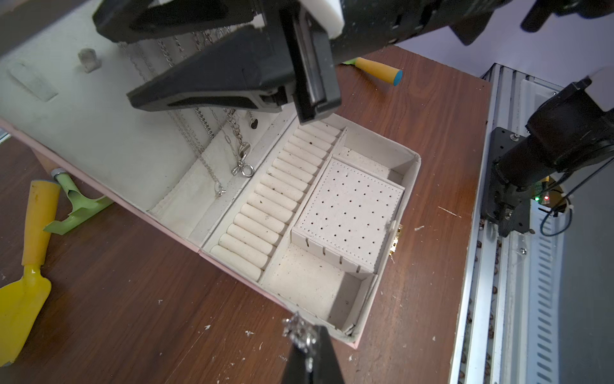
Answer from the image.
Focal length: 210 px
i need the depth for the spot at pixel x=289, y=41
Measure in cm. About 9.3cm.
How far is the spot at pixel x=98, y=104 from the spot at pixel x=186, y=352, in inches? About 9.7in.
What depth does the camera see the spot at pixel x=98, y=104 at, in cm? About 12.9cm.
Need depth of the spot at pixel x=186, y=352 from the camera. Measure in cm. About 24.6cm.
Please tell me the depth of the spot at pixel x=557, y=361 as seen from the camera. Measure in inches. About 10.7in.
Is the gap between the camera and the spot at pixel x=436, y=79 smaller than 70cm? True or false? True.
